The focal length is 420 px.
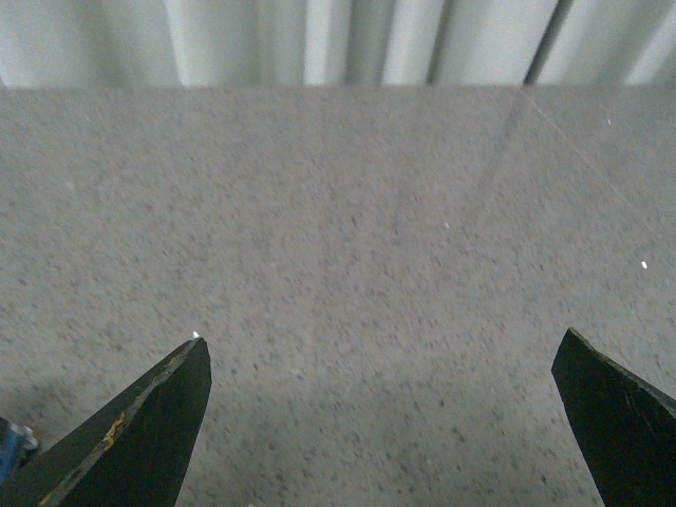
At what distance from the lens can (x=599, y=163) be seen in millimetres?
384

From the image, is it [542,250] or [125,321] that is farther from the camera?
[542,250]

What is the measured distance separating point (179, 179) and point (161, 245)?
0.072 metres

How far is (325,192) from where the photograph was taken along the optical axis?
31.5 cm

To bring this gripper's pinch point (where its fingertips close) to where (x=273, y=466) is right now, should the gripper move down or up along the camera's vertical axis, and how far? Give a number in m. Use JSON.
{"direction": "down", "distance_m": 0.066}

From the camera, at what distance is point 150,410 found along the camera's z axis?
0.241 ft

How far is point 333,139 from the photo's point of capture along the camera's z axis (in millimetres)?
372

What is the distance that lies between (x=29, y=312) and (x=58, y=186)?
113 mm

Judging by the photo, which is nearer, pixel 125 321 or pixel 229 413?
pixel 229 413

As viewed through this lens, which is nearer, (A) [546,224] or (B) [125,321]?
(B) [125,321]

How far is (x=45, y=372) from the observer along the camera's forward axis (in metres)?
0.195

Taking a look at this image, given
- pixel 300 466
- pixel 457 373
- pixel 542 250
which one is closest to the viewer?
pixel 300 466

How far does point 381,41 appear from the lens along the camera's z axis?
0.420m

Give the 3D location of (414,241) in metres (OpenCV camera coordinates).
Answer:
(0.052, -0.012, 0.286)

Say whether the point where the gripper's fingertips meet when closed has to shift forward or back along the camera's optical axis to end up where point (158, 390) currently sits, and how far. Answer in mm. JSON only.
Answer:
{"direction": "back", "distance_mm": 24}

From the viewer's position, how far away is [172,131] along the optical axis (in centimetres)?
35.7

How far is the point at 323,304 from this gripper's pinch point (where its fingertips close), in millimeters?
140

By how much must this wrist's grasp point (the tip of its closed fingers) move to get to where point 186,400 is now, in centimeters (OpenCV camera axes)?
(-4.0, 0.8, -1.6)

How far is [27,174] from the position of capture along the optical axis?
11.75 inches

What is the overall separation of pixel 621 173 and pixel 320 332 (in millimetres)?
325

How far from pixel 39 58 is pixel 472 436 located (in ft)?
1.401

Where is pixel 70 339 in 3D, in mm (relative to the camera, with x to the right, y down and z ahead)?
(-133, 40, 208)

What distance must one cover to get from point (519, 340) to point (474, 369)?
0.036 meters

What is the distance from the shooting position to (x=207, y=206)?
290 mm

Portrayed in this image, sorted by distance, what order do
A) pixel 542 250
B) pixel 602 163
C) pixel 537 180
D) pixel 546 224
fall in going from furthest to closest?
pixel 602 163
pixel 537 180
pixel 546 224
pixel 542 250

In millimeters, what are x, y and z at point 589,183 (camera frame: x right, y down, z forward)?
(217, -66, 359)

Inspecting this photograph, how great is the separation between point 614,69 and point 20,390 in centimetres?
63.8
